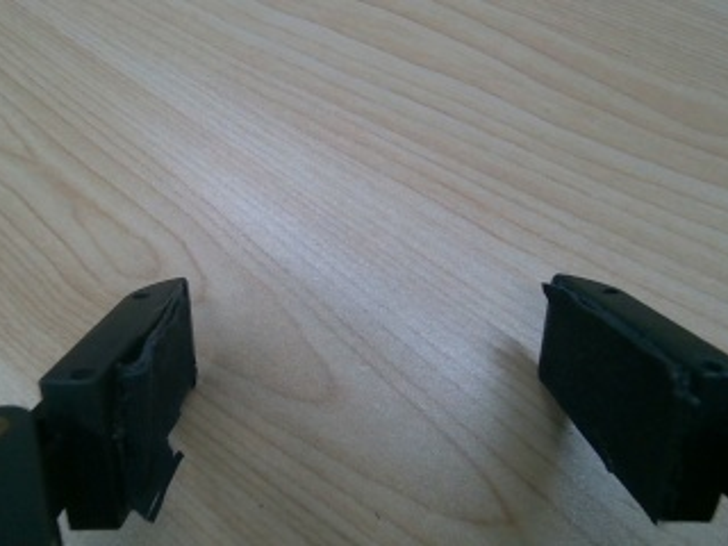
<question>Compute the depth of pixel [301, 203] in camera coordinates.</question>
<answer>0.126 m</answer>
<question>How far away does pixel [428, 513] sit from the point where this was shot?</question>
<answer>0.093 m</answer>
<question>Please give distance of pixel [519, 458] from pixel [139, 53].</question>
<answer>0.155 m</answer>
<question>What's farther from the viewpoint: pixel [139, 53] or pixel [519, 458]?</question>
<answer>pixel [139, 53]</answer>
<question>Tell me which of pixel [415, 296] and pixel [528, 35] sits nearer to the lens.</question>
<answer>pixel [415, 296]</answer>
